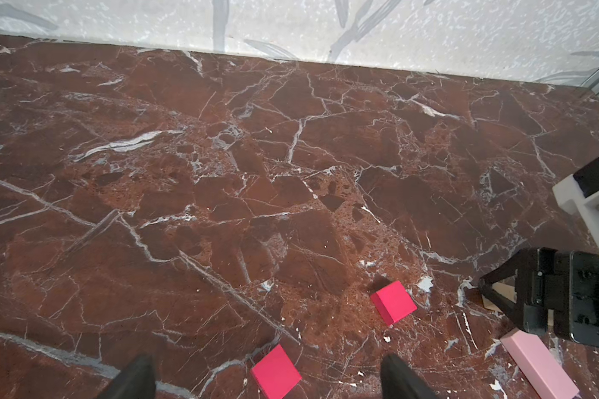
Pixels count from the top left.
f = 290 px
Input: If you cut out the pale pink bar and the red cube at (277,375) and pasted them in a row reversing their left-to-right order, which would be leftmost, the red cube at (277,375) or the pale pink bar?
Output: the pale pink bar
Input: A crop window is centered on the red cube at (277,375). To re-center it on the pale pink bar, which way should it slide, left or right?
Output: right
